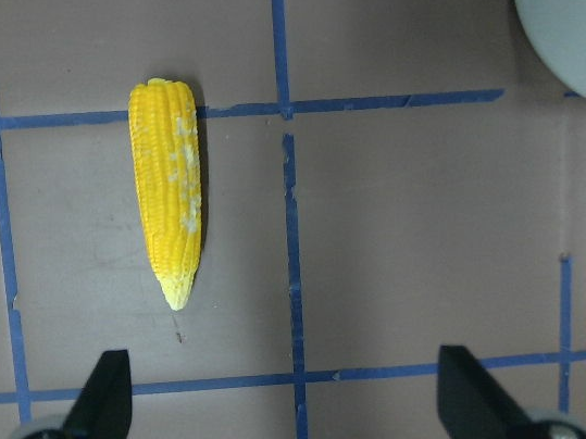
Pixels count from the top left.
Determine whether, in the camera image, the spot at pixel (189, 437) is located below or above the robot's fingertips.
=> Below.
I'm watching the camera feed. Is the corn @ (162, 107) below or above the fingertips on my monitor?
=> Above.
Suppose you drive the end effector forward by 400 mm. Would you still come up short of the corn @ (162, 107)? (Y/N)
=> N.
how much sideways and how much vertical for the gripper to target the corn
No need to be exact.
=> Left by 72 mm, then up by 87 mm.
